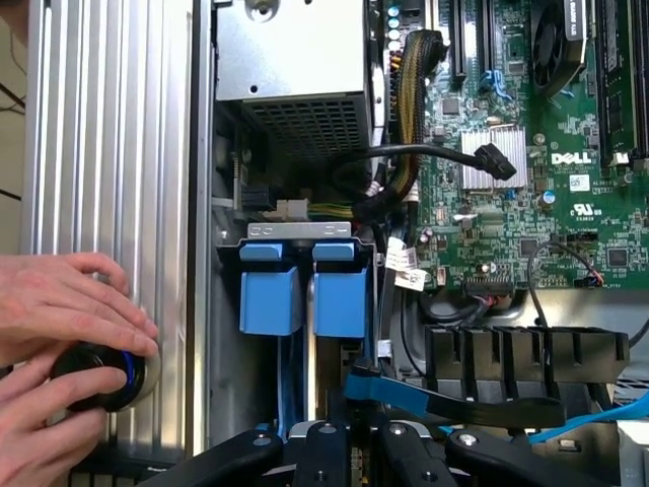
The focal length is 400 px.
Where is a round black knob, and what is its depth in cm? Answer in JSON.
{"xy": [84, 355], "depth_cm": 29.5}
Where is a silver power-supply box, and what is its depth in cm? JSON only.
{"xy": [294, 63], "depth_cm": 16.4}
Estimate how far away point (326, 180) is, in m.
0.275
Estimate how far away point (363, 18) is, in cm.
16.3
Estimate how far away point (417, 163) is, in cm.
22.7
